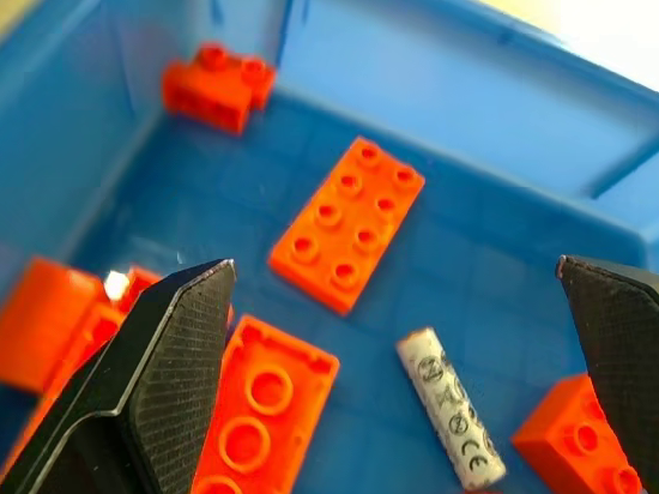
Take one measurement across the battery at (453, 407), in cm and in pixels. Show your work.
Real size ≈ 1.3 cm
Edge pixels: (430, 419), (469, 399)
Apparent size = sqrt((469 - 430)^2 + (419 - 399)^2) = 44 px
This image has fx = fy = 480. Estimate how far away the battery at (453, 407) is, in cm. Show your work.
Depth = focal length * real size / apparent size = 480 * 1.3 / 44 = 14.2 cm
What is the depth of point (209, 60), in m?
0.18
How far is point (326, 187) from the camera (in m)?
0.17
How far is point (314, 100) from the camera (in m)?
0.19
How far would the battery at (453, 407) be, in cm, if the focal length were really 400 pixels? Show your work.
Depth = focal length * real size / apparent size = 400 * 1.3 / 44 = 11.8 cm
